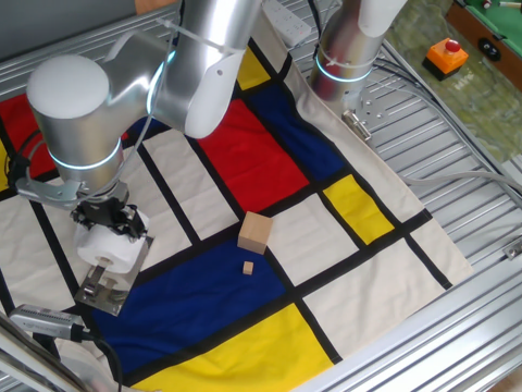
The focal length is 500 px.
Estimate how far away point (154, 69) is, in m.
0.64
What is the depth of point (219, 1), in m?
0.60
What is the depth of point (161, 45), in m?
0.66
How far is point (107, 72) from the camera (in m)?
0.59
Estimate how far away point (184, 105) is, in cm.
63.8
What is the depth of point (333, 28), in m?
1.00
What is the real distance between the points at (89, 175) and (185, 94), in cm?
18.3
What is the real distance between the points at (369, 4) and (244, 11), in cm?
38.2
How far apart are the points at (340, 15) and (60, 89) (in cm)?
63.1
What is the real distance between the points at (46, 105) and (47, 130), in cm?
5.6
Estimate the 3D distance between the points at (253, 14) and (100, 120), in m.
0.23
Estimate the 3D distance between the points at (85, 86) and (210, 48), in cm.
16.2
